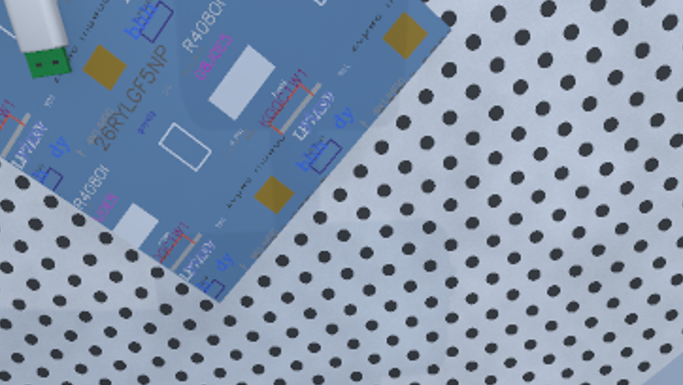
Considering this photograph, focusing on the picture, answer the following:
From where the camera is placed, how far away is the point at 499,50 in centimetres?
22.7

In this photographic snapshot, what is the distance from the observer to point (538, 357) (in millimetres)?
274

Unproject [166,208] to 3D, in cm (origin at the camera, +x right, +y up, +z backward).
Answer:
(-7.3, -0.7, -22.9)

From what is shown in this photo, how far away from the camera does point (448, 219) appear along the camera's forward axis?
0.249m

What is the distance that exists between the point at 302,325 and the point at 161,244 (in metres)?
0.078

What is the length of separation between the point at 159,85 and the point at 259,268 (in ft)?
0.299

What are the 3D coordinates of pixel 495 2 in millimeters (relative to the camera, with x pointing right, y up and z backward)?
(59, 73, -222)

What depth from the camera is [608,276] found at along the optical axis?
0.858 ft

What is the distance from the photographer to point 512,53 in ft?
0.747

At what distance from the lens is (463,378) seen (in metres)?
0.276

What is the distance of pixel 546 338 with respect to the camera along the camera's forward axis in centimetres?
27.1

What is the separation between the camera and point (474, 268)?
10.12 inches

